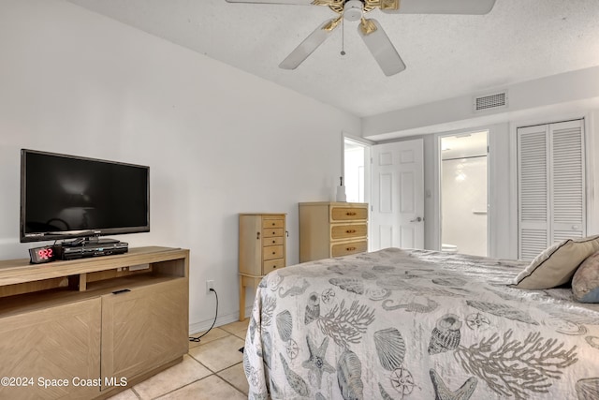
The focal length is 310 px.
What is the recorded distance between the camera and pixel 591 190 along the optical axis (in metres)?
3.32

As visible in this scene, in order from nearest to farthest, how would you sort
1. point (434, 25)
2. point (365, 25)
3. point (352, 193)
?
point (365, 25), point (434, 25), point (352, 193)

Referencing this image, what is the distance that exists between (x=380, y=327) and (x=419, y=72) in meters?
2.83

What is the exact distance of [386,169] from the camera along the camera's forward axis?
482 cm

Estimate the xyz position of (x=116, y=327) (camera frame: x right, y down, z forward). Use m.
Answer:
(-1.05, 0.73, 1.80)

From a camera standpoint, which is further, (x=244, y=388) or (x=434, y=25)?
(x=434, y=25)

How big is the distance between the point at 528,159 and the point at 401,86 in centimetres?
173

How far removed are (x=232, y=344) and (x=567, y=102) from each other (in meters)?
3.96

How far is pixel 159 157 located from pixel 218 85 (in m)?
0.93

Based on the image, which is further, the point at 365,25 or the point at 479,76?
the point at 479,76

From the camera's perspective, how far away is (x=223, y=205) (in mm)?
2988

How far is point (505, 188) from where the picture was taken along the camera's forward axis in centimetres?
385

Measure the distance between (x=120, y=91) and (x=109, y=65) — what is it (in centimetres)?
19

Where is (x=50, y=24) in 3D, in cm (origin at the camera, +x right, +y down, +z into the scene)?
(-162, -113, 204)

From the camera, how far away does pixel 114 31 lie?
2328 mm

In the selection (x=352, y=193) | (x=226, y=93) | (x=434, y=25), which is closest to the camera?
(x=434, y=25)

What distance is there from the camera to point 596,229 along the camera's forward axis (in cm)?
328

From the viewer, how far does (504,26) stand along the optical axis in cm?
239

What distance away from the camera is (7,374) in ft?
4.57

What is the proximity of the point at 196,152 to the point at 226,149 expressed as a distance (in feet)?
1.06

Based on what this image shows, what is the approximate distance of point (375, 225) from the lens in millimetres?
4895

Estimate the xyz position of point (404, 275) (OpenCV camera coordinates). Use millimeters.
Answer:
(543, 391, 1622)

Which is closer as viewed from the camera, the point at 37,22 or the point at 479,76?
the point at 37,22
